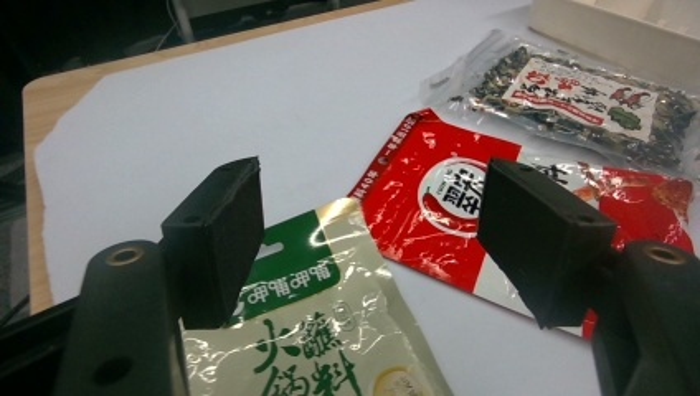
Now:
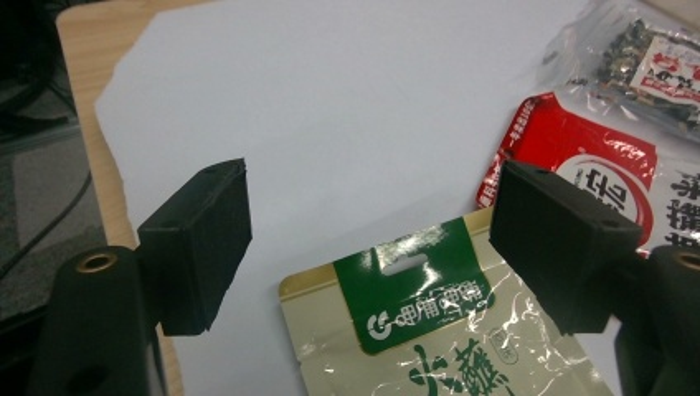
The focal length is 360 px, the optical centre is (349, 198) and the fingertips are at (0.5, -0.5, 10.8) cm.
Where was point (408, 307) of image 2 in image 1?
[261, 287]
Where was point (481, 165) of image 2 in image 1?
[359, 172]
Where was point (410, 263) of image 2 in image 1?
[267, 250]
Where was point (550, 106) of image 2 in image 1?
[429, 120]
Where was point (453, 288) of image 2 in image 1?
[304, 270]
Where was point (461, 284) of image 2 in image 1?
[312, 267]
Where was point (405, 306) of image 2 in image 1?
[258, 286]
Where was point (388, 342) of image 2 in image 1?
[240, 317]
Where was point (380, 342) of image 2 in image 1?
[233, 317]
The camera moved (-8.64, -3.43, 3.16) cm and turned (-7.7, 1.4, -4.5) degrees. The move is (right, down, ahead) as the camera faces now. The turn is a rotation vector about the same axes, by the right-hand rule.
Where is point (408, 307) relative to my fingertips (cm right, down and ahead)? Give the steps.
In image 1: (261, 287)
Lens distortion: small
Corrected for the turn = (261, 287) rotated by (7.7, -1.4, 4.5) degrees = (249, 230)
Disparity in x = 249 − 408 = -159 px
Pixels from centre = 249 − 349 = -100 px
Depth = (focal length × move right − pixels from centre × move ahead) / disparity = (360 × (-8.64) − (-100) × 3.16) / (-159) = (-3110.4 − (-316)) / (-159) = -2794.4 / (-159) = 17.6 cm
Right of the camera = (x − centre x) × depth / focal length = (408 − 349) × 17.6 / 360 = 2.9 cm
Down from the camera = (y − centre y) × depth / focal length = (307 − 198) × 17.6 / 360 = 5.3 cm
Offset = (right, down, depth) − fingertips = (2.9, 5.3, 17.6) − (0.5, -0.5, 10.8) = (2.4, 5.8, 6.8) cm
Between the fingers? no
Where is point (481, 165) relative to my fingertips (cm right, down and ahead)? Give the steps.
In image 1: (359, 172)
Lens distortion: small
Corrected for the turn = (359, 172) rotated by (7.7, -1.4, 4.5) degrees = (354, 123)
Disparity in x = 354 − 481 = -127 px
Pixels from centre = 354 − 349 = 5 px
Depth = (focal length × move right − pixels from centre × move ahead) / disparity = (360 × (-8.64) − 5 × 3.16) / (-127) = (-3110.4 − 15.8) / (-127) = -3126.2 / (-127) = 24.6 cm
Right of the camera = (x − centre x) × depth / focal length = (481 − 349) × 24.6 / 360 = 9.0 cm
Down from the camera = (y − centre y) × depth / focal length = (165 − 198) × 24.6 / 360 = -2.3 cm
Offset = (right, down, depth) − fingertips = (9.0, -2.3, 24.6) − (0.5, -0.5, 10.8) = (8.5, -1.8, 13.8) cm
Between the fingers? no
